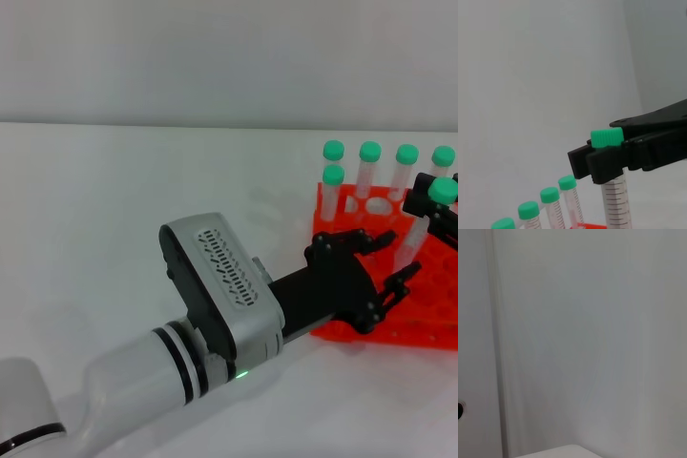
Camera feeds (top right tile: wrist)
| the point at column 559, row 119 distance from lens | 683 mm. |
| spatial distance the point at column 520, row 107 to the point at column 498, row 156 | 113 mm. |
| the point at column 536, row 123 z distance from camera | 615 mm. |
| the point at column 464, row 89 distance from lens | 482 mm. |
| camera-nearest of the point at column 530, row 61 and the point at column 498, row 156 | The point at column 498, row 156. |
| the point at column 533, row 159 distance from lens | 595 mm. |
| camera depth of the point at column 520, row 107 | 583 mm. |
